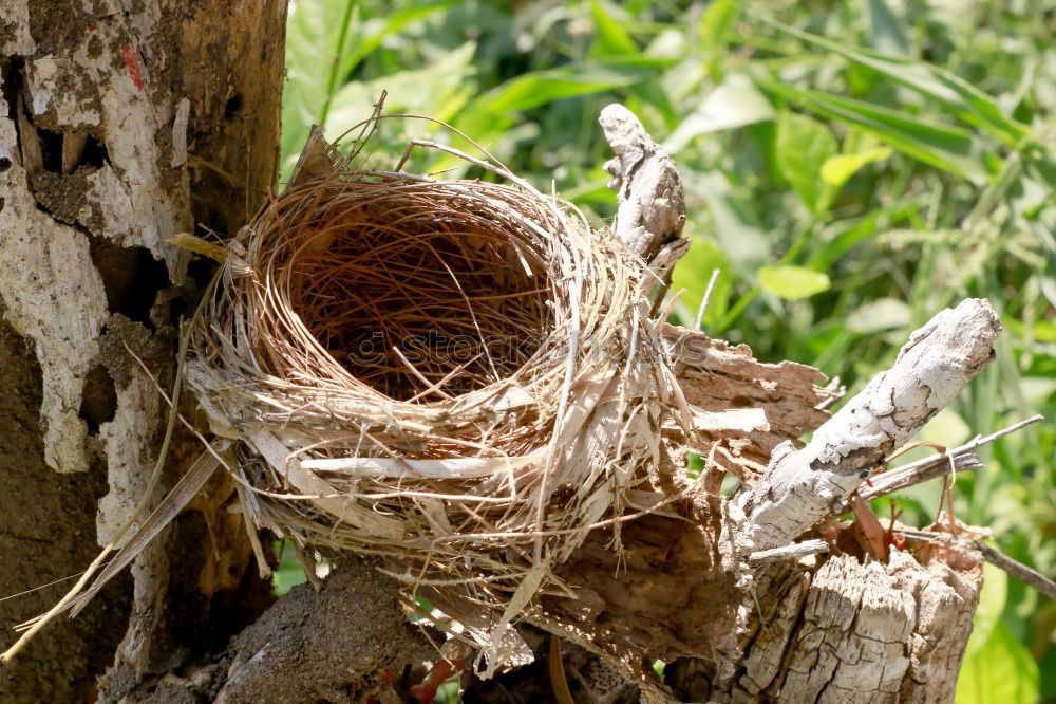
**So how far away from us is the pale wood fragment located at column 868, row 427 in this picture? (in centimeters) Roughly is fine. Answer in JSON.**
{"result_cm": 39}

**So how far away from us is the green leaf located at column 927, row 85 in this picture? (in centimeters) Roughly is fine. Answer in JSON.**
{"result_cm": 66}

